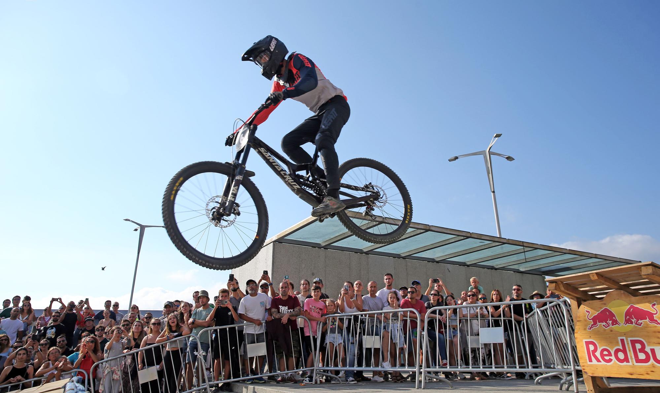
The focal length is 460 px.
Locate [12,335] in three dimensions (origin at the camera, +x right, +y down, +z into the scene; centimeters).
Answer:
(-702, 306, 1008)

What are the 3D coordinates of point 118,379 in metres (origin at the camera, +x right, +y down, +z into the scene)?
(-3.74, 3.25, 8.09)

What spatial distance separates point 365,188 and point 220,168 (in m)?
2.08

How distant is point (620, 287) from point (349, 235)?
791 cm

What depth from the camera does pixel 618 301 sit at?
16.0ft

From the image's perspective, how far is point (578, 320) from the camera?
5195 mm

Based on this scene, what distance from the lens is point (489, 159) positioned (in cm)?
1805

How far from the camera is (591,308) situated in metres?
5.09

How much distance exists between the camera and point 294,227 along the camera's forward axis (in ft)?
39.1

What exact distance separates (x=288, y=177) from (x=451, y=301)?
5.83 metres

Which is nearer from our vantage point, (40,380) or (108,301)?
(40,380)

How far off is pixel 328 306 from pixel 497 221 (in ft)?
36.7

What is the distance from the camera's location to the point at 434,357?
807cm

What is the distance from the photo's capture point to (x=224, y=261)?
4.49 metres

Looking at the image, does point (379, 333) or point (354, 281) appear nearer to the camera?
point (379, 333)

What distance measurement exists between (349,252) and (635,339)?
10.0 m

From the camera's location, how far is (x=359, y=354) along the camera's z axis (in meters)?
8.27

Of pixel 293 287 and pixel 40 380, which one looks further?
pixel 293 287

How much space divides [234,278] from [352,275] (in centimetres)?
517

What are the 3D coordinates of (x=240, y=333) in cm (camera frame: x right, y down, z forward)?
(-161, 246, 822)

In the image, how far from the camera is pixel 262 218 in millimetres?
4828

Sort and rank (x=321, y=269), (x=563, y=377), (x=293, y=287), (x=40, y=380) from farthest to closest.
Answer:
(x=321, y=269), (x=293, y=287), (x=40, y=380), (x=563, y=377)

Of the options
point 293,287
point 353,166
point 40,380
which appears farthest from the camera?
point 293,287
